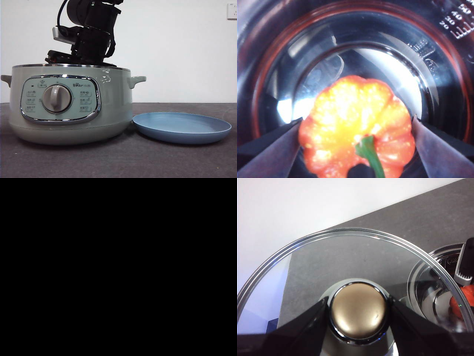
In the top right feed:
the shiny pot at x=444, y=74 left/right of gripper: right
the shiny pot at x=444, y=74 axial distance ahead of gripper: 1 inch
tip-to-orange pumpkin at x=348, y=111 offset: left: 0 inches / up: 1 inch / back: 1 inch
Hand cam up/down from the gripper axis for the shiny pot at x=444, y=74: up
